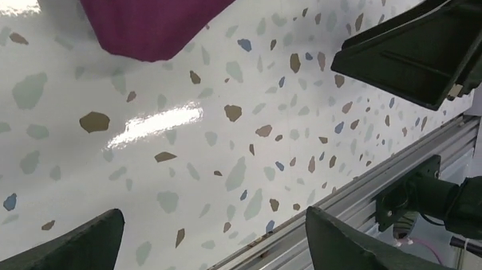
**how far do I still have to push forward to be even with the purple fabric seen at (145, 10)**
92 millimeters

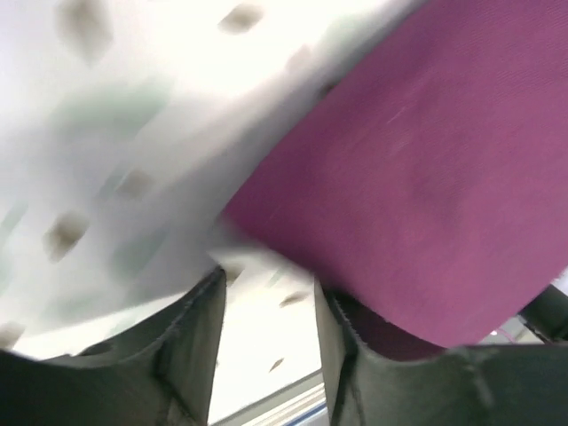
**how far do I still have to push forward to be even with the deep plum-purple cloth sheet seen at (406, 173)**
15 millimeters

